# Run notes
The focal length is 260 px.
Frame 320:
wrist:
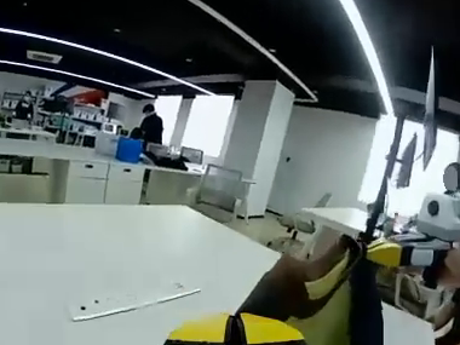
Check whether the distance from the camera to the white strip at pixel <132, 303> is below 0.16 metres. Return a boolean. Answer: false
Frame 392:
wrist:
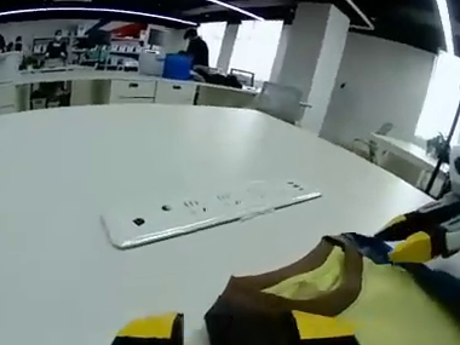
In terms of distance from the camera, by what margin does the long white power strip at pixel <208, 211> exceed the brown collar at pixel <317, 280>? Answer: 0.07 metres
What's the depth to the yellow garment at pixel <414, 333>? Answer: 0.13 metres
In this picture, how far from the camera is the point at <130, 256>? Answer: 0.18 metres
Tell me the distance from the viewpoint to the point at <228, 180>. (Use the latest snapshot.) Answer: 0.34 metres
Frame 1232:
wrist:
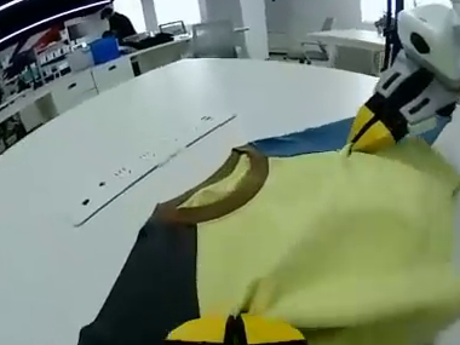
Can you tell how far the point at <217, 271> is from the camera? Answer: 0.17 metres
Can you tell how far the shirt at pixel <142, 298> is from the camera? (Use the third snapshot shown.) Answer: 0.16 metres
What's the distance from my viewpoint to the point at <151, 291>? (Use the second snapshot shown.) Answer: 0.15 metres
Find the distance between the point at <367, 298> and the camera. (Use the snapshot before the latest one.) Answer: 0.17 metres
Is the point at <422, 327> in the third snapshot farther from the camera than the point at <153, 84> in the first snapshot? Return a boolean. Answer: false
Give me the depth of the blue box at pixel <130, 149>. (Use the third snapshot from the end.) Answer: 2.49 metres
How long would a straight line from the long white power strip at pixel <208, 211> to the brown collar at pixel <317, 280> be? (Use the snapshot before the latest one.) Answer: 0.13 metres
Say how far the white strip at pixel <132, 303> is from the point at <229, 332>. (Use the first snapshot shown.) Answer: 0.40 metres
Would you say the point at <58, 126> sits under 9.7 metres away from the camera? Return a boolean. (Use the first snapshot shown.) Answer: true
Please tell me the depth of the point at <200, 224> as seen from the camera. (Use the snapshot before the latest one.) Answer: 0.23 metres
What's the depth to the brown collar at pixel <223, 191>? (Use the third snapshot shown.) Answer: 0.25 metres
